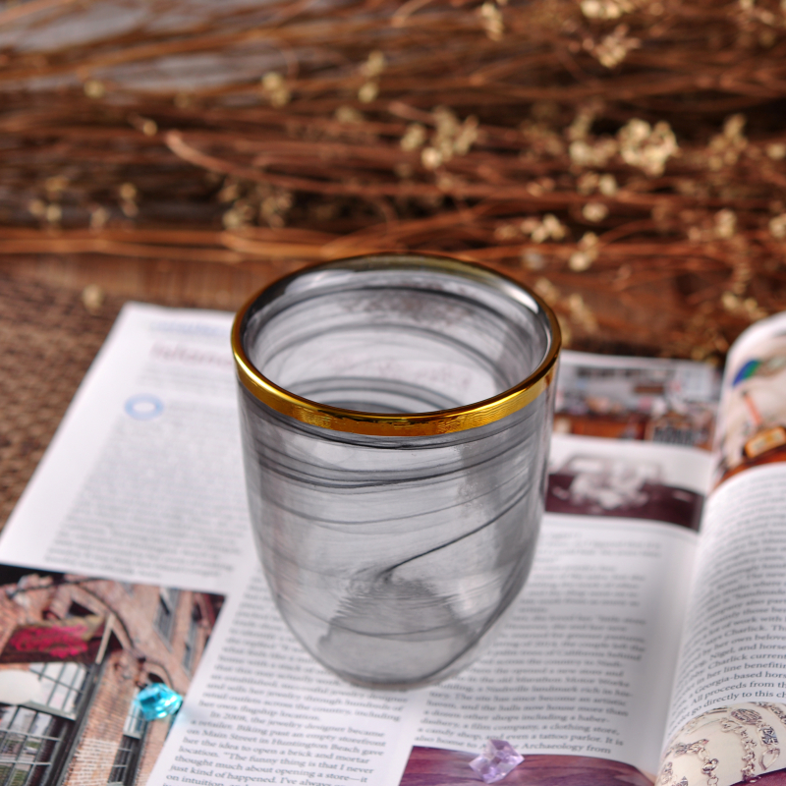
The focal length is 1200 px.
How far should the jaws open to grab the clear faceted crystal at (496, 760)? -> roughly 0.5 inches
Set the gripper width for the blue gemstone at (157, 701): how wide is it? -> Just about 0.5 inches.
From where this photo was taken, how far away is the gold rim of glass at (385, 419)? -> That's 10.8 inches.
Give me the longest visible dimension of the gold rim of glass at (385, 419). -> I'd guess 2.9 inches.
